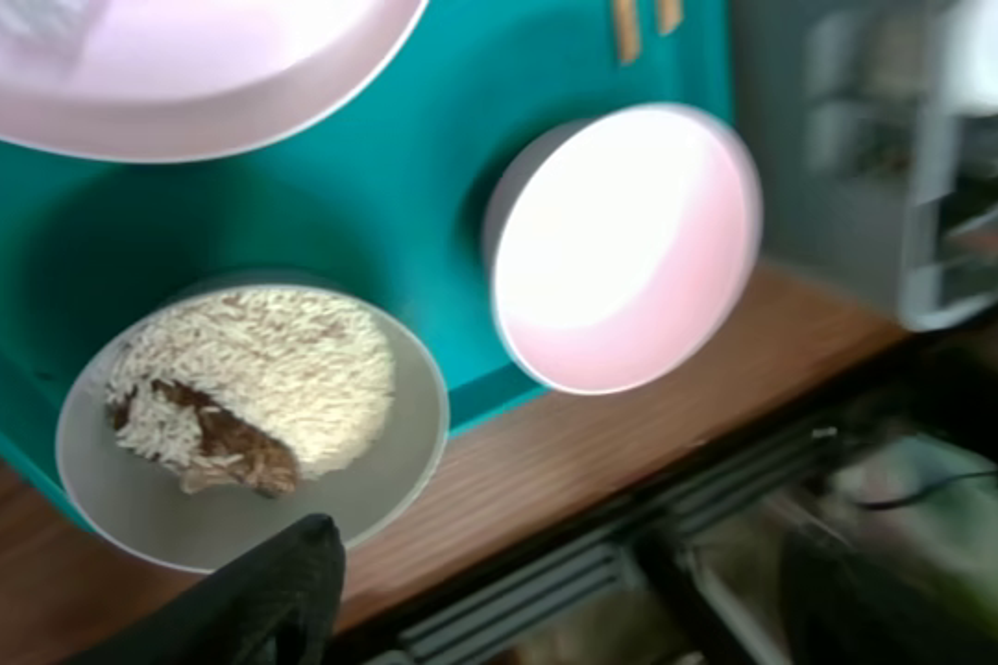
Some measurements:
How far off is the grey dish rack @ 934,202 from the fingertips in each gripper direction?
5.4in right, 0.8in up and 5.8in forward
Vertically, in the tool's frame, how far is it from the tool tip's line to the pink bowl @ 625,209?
0.3in up
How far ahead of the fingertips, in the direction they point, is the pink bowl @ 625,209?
7.1in
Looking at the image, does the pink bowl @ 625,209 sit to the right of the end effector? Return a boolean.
True
